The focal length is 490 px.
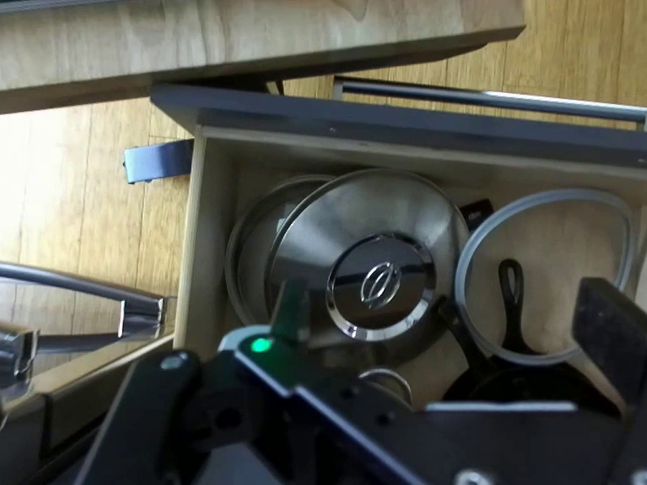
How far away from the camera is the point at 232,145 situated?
1.849 feet

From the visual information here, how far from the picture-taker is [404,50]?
0.46 metres

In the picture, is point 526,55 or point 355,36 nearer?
point 355,36

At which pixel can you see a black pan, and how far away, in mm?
(524, 386), 662 mm

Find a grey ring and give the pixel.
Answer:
(554,196)

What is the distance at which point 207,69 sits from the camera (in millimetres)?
469

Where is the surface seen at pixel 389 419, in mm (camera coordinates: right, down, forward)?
(11, 31, 85)

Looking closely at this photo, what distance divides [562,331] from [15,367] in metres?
0.69

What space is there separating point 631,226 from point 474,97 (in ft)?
1.18

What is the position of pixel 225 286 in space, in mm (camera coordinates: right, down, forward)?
(-140, 63, 716)

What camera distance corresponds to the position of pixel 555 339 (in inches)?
28.96

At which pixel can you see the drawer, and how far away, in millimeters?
(449, 131), 456 millimeters

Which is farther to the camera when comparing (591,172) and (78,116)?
(78,116)

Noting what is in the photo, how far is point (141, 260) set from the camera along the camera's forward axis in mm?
1197

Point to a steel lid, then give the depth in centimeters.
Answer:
(355, 232), 63.3 centimeters

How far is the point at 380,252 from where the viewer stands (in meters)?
0.64

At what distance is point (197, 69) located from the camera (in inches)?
18.42

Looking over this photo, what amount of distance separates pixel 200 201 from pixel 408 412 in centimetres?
49.9

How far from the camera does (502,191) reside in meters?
0.68

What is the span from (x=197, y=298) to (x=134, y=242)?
683mm

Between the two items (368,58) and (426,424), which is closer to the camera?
(426,424)
